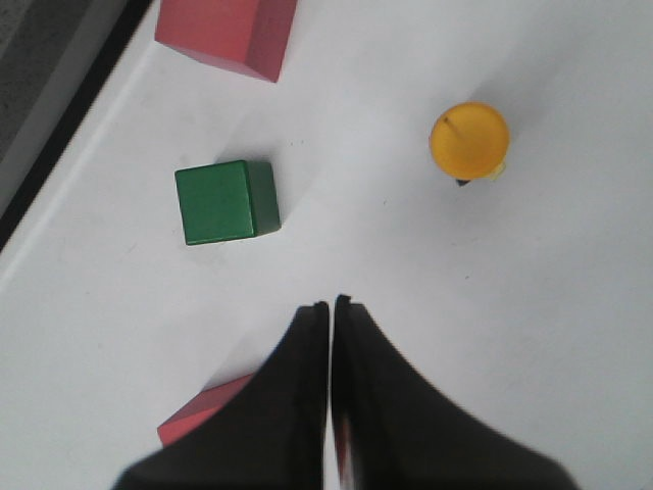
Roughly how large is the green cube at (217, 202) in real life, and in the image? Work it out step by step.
Real size ≈ 6.3 cm
Edges: (181, 208), (276, 193)
Size in pixels = sqrt((276 - 181)^2 + (208 - 193)^2) = 96 px
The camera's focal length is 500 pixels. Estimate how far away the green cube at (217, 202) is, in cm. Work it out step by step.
Depth = focal length * real size / size in pixels = 500 * 6.3 / 96 = 32.8 cm
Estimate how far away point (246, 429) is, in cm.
6.3
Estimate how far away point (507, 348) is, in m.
0.325
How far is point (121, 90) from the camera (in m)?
0.372
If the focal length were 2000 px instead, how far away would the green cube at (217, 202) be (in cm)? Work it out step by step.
Depth = focal length * real size / size in pixels = 2000 * 6.3 / 96 = 131.2 cm
